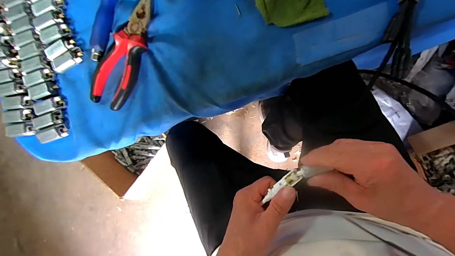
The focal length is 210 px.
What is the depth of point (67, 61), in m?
0.303
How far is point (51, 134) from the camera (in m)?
0.306
